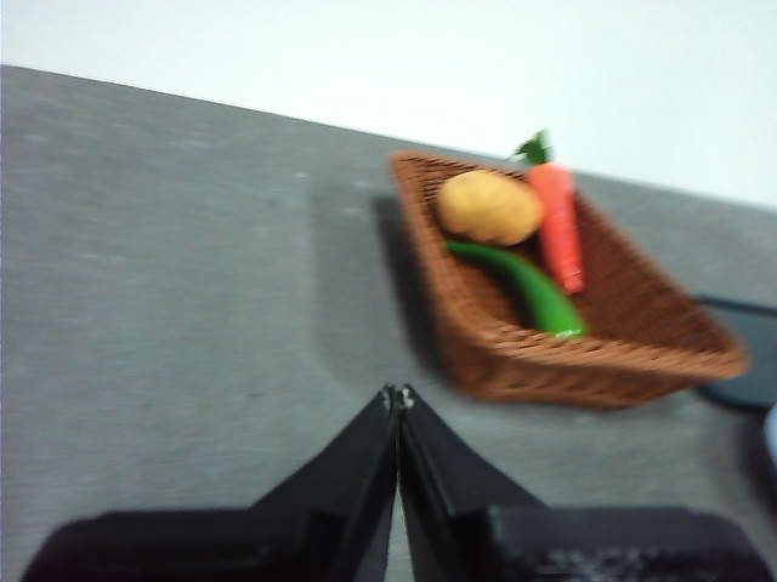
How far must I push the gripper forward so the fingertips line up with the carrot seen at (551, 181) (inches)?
~15.5 inches.
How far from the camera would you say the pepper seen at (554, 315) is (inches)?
~14.1 inches.
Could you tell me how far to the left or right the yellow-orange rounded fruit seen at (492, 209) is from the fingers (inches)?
3.2 inches right.
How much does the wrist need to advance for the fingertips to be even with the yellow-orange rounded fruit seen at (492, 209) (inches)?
~13.8 inches.
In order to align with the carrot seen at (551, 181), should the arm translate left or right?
Right.
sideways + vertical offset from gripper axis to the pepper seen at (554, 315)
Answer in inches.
4.0 inches right, 2.7 inches down.
